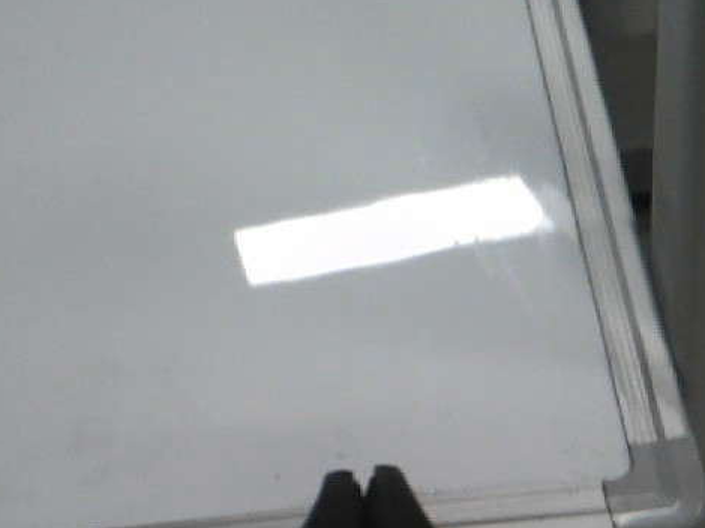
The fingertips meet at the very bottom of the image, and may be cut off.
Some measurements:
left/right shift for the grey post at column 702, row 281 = Right: 10.6 cm
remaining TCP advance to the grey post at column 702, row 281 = 12.4 cm
